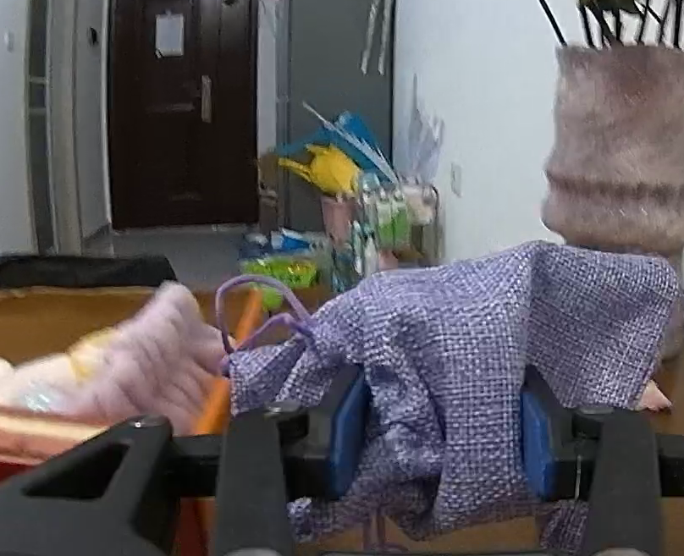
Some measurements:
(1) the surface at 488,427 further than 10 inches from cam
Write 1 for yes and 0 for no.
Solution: 0
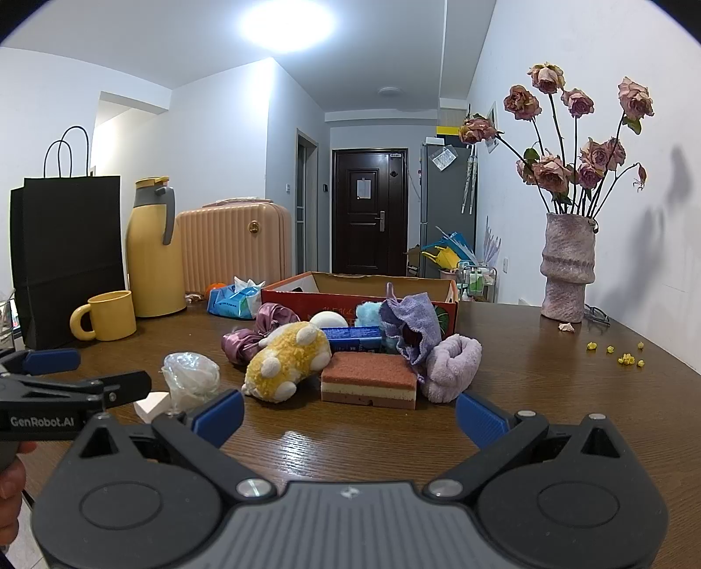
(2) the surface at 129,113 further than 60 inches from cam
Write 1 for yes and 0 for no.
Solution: 1
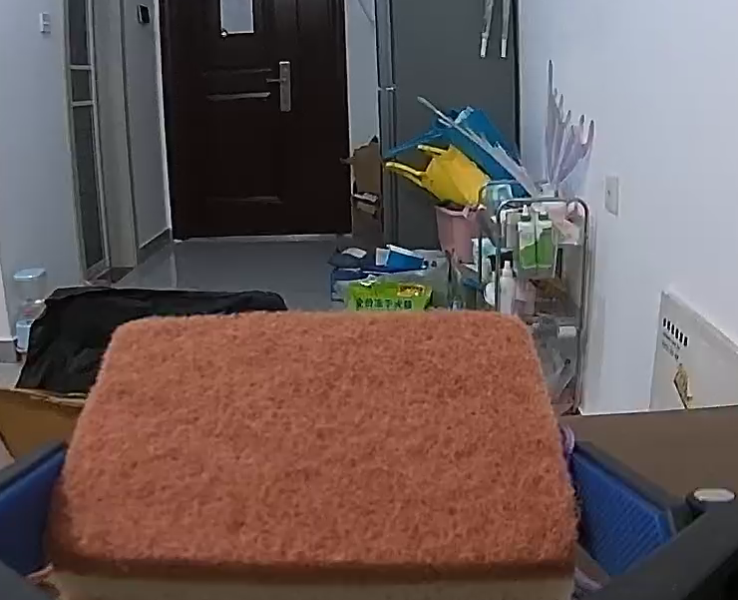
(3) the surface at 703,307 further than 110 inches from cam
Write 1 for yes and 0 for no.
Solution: 0
